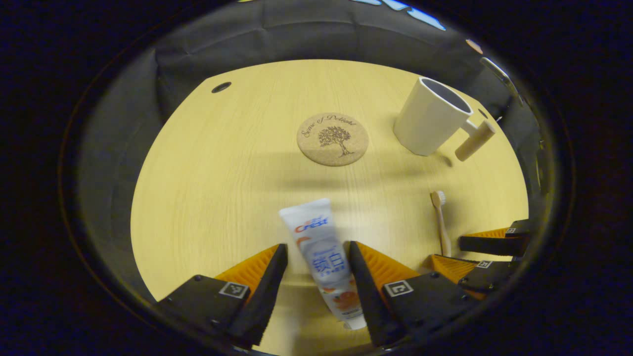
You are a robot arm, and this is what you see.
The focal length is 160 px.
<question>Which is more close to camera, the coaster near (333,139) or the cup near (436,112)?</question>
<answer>the cup</answer>
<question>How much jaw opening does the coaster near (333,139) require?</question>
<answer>approx. 3.7 inches</answer>
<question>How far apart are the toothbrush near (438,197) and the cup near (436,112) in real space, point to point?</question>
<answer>approx. 4.5 inches</answer>
